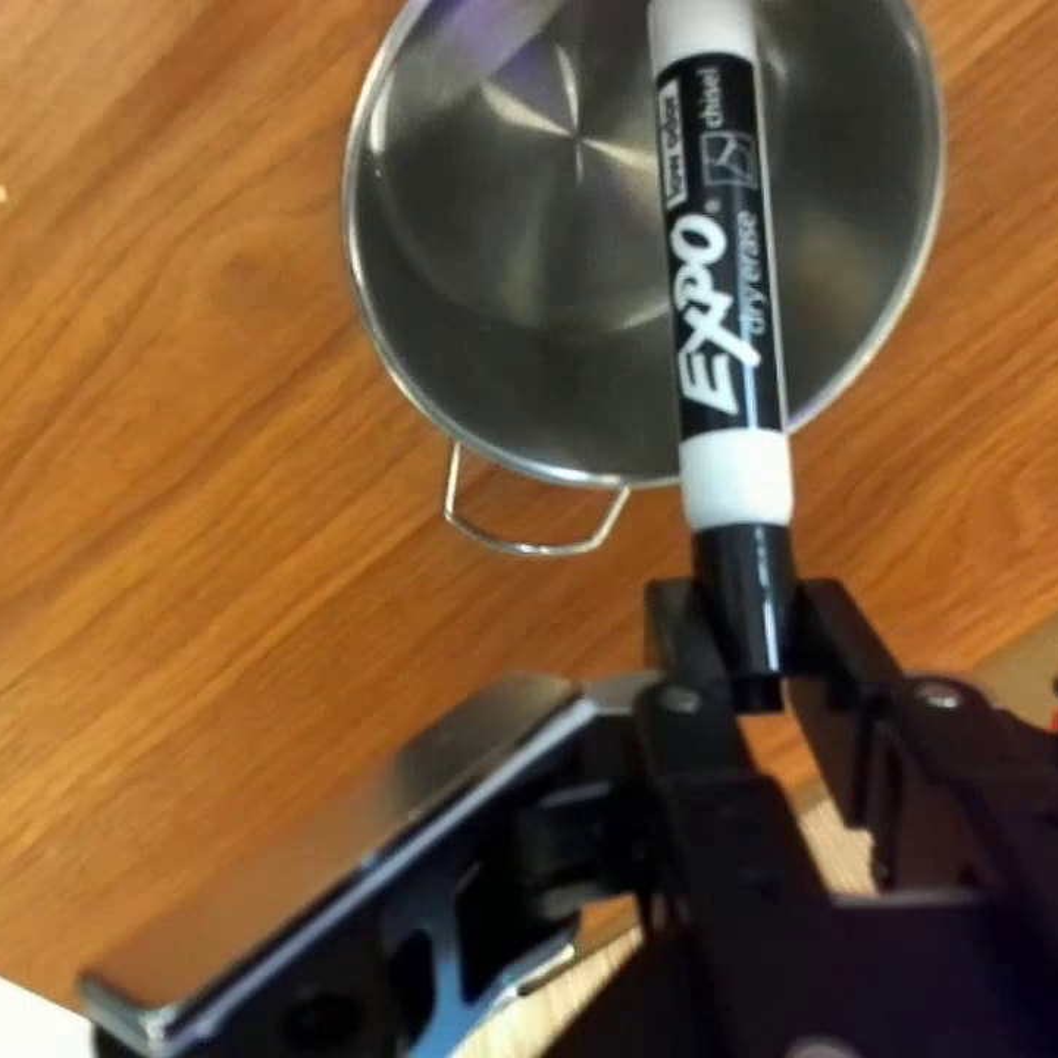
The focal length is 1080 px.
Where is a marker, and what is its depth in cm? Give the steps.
Pixel: (713, 174)
Opposite edges: (675, 356), (782, 349)
Size in pixels = √((782 − 675)² + (356 − 349)²) = 107 px
Physical size ≈ 1.6 cm
Distance = focal length × physical size / size in pixels = 1080 × 1.6 / 107 = 16.1 cm
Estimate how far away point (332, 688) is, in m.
0.296
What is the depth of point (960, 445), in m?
0.285
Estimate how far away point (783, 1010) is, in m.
0.074
